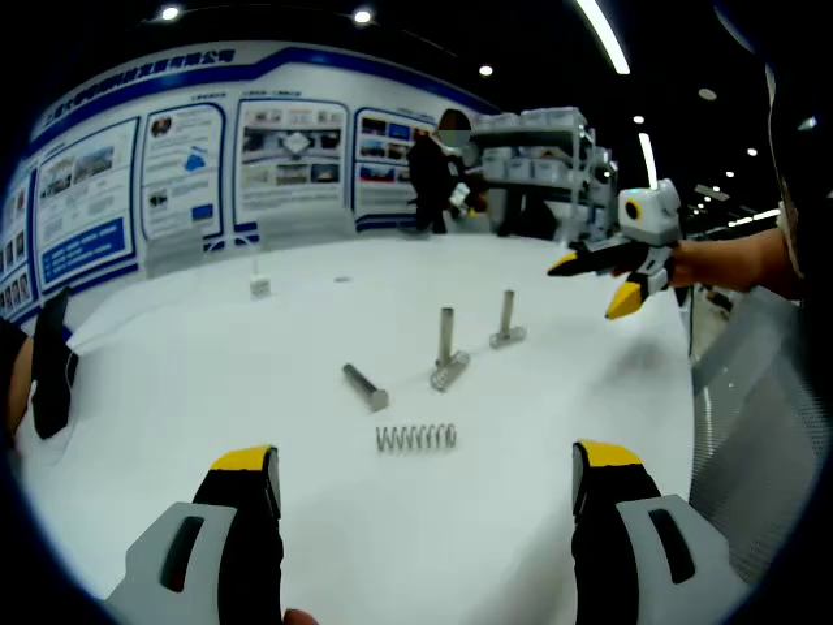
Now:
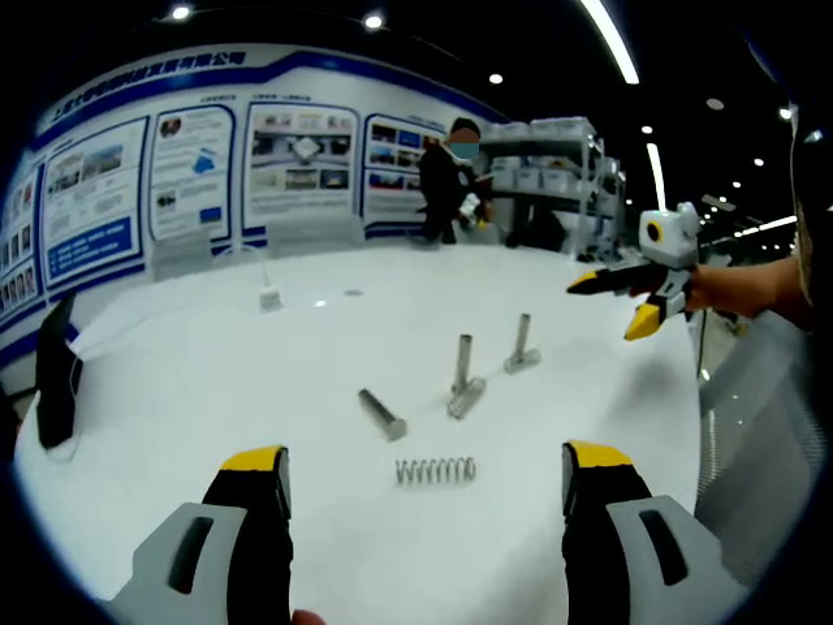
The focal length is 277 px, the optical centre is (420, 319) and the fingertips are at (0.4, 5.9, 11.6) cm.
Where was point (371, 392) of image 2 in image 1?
[355, 366]
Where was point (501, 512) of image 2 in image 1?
[485, 480]
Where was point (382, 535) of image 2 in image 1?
[361, 503]
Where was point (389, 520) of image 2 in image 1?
[370, 487]
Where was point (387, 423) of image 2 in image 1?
[369, 394]
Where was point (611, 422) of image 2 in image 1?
[597, 397]
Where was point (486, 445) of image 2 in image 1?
[469, 415]
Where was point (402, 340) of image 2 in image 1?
[388, 320]
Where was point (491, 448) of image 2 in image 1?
[474, 418]
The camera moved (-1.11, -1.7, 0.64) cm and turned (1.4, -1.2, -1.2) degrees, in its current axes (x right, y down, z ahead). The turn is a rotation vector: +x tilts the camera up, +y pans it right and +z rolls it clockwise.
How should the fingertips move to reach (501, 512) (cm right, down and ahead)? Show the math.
Same point in image 1: (485, 480)
Lens distortion: too large to triangulate
Depth by eye ≈ 13.6 cm
Right of the camera ≈ 5.0 cm
Down from the camera ≈ 12.0 cm
From the fingertips = (right, down, depth) - fingertips = (5.0, 12.0, 13.6) - (0.4, 5.9, 11.6) = (4.6, 6.1, 2.0) cm
Would the fingertips close on that exact spot? no
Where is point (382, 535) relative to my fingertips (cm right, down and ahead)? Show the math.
Same point in image 1: (361, 503)
Lens distortion: too large to triangulate
Depth by eye ≈ 12.1 cm
Right of the camera ≈ -2.2 cm
Down from the camera ≈ 12.3 cm
From the fingertips = (right, down, depth) - fingertips = (-2.2, 12.3, 12.1) - (0.4, 5.9, 11.6) = (-2.6, 6.4, 0.5) cm
Would the fingertips close on that exact spot? no
